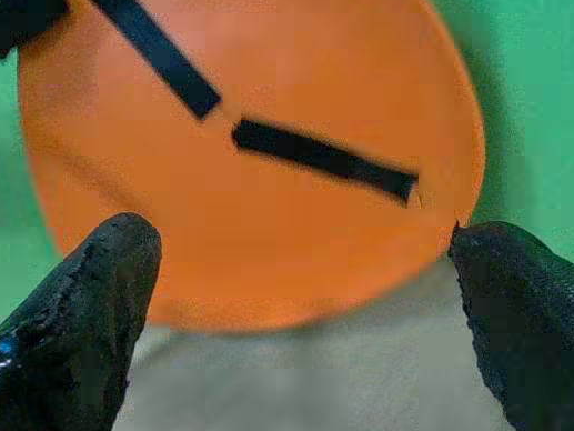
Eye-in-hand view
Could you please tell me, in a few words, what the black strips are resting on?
The round orange plate.
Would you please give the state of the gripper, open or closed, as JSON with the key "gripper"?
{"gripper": "open"}
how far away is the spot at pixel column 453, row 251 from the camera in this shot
Roughly 0.102 m.
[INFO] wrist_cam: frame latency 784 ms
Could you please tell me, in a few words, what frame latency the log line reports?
784 ms
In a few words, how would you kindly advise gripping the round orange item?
Gently by its rim, keeping it level.
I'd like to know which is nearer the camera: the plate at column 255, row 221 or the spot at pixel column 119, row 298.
The spot at pixel column 119, row 298.
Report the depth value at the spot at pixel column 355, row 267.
Roughly 0.257 m.
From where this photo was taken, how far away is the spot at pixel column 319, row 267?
Roughly 0.264 m.
